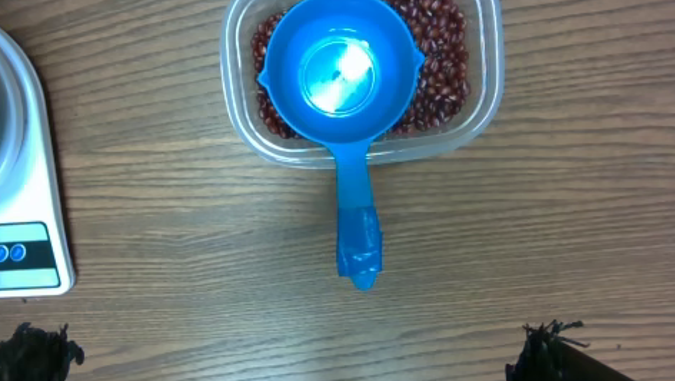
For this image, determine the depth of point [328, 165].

About 11.4 inches

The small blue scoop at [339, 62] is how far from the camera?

About 11.8 inches

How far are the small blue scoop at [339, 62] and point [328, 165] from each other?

About 2.7 inches

